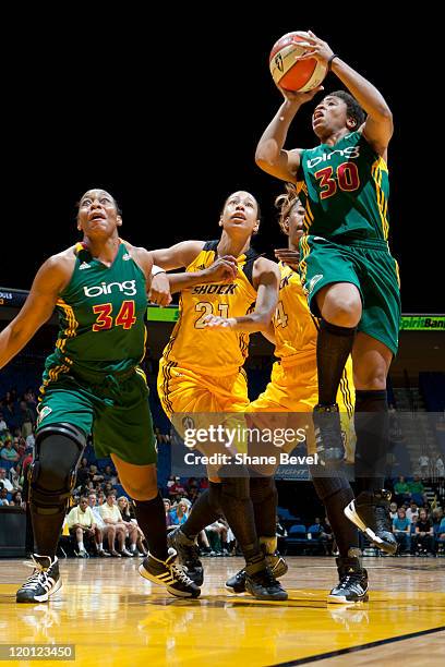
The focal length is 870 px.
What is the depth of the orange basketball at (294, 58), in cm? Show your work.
Opposite edges: (298, 31), (298, 92)
Physical size ≈ 31.0 cm
Size in pixels = 92 − 31 = 61 px
Distance from the camera = focal length × physical size / size in pixels = 870 × 31.0 / 61 = 442.1 cm
